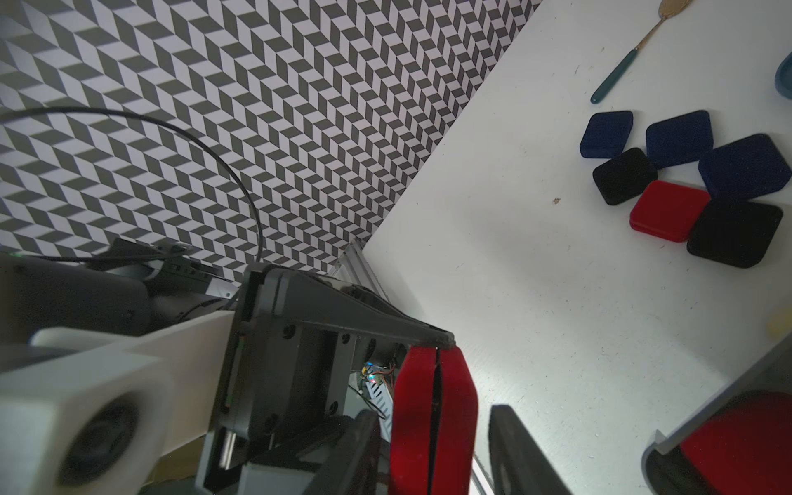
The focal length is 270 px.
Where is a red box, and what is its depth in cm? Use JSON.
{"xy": [664, 215], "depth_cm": 31.6}
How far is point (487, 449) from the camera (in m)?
0.361
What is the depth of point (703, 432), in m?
0.147
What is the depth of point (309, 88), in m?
0.475
